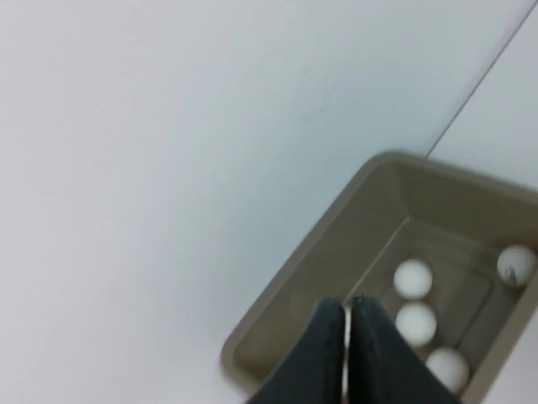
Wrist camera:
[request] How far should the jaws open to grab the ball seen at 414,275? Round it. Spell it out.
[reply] Four centimetres
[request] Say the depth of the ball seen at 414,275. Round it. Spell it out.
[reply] Fifty-two centimetres
